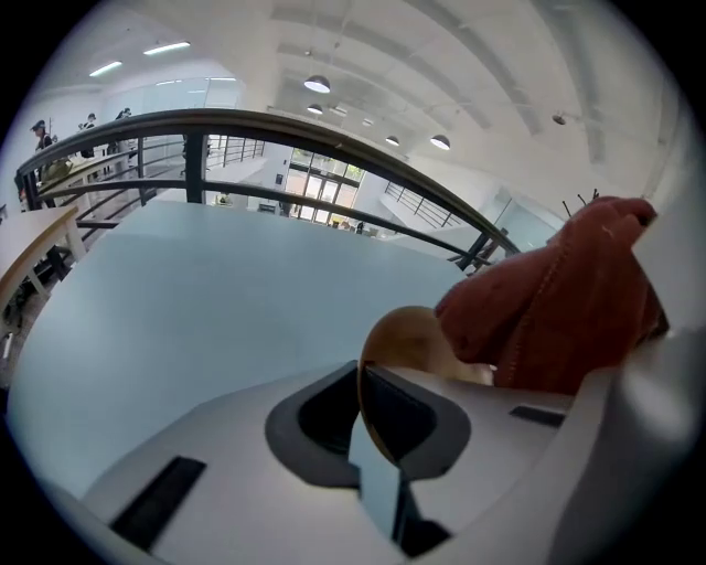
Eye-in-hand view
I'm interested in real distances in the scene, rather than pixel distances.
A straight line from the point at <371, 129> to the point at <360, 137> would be 485mm long.
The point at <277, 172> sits 5553mm from the camera.
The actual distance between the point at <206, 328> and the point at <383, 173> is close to 615mm.
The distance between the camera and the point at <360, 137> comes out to 4914mm.
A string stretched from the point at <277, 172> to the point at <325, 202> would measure 7082mm.
